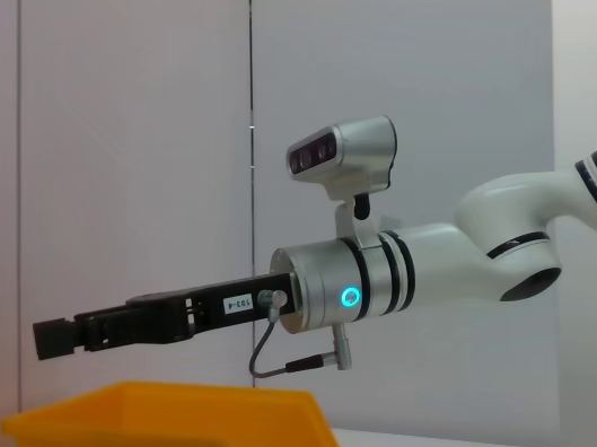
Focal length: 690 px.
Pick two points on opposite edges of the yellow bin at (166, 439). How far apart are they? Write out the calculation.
Actual span ≈ 23.2 cm
Edge pixels: (16, 439), (334, 439)
Span in the image = 334 − 16 = 318 px
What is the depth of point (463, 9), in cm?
85.7
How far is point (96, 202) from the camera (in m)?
0.67
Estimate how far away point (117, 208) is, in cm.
70.1
